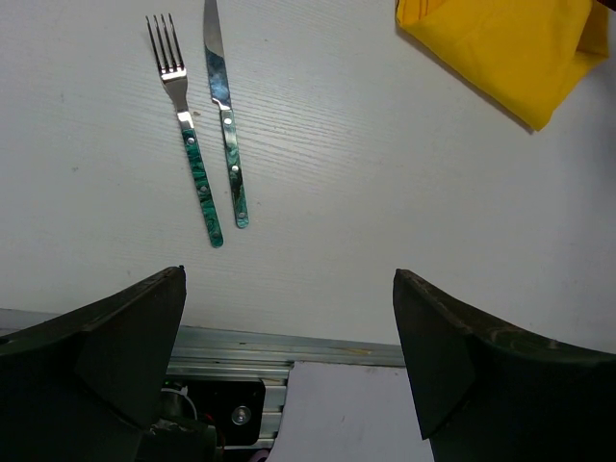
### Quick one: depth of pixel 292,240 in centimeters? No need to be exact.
Roughly 40 centimeters.

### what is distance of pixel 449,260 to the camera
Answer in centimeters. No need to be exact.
Roughly 45 centimeters.

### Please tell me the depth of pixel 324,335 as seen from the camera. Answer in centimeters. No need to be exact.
Roughly 42 centimeters.

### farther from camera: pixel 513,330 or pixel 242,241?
Pixel 242,241.

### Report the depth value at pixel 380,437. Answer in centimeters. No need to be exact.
Roughly 44 centimeters.

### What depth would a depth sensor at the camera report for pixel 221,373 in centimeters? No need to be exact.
Roughly 39 centimeters.

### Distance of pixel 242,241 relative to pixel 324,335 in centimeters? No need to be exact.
Roughly 14 centimeters.

